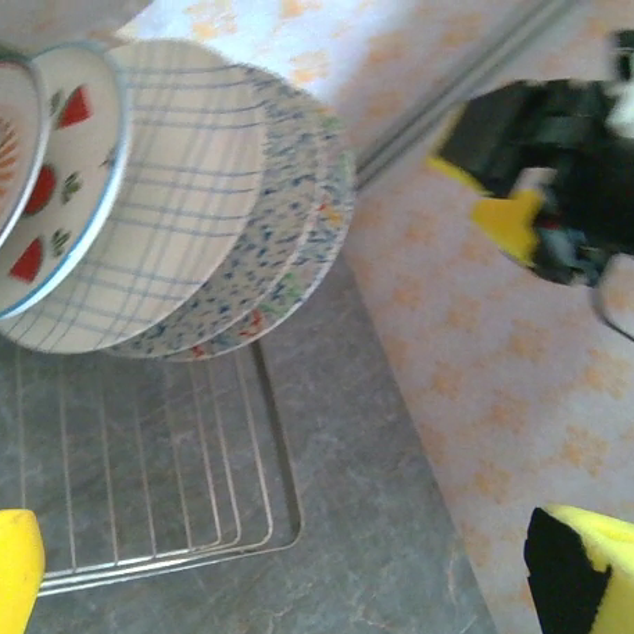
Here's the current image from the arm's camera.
What is the forward (approach-axis) distance from the jaw tips to the dish rack at (185, 486)? A rough figure will do.
Answer: 30 cm.
Which way is the dish rack at (185, 486) from the fingertips, left or right, and how far? A rough figure will do.
Answer: 8 cm to the left.
